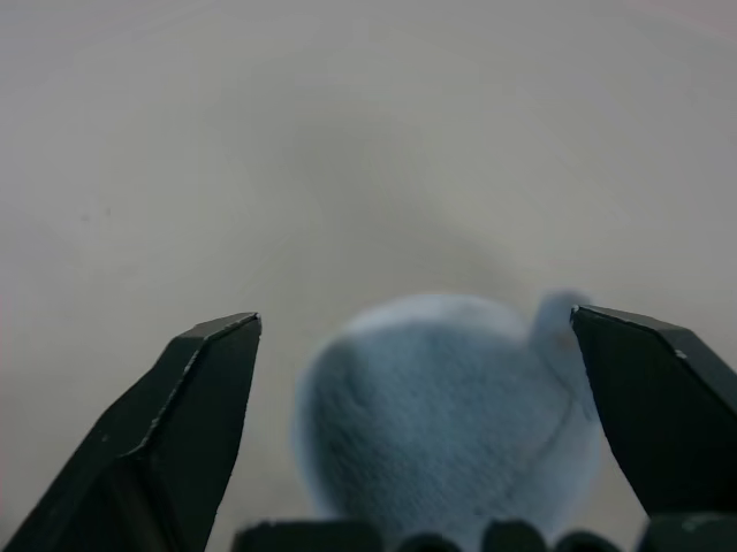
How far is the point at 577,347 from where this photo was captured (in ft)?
0.362

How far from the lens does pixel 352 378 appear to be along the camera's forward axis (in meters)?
0.107

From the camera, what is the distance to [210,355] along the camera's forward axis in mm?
76

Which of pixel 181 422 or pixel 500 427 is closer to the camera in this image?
pixel 181 422

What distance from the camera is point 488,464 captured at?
96mm

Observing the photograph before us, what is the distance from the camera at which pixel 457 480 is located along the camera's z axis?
0.094m

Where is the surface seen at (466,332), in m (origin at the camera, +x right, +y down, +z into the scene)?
(0.026, 0.014, 0.113)

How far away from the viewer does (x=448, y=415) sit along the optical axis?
100 mm

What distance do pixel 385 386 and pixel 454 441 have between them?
0.062 feet

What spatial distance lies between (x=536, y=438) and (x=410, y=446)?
0.092 feet

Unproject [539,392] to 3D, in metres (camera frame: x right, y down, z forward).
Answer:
(0.041, 0.027, 0.104)

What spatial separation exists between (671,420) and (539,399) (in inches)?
1.30

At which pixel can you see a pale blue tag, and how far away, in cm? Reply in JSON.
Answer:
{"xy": [449, 403], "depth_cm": 10.2}

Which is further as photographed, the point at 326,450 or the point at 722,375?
the point at 326,450

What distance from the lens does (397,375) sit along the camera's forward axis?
0.345 ft

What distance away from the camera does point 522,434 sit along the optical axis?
9.9cm

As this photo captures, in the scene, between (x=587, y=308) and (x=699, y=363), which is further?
(x=587, y=308)
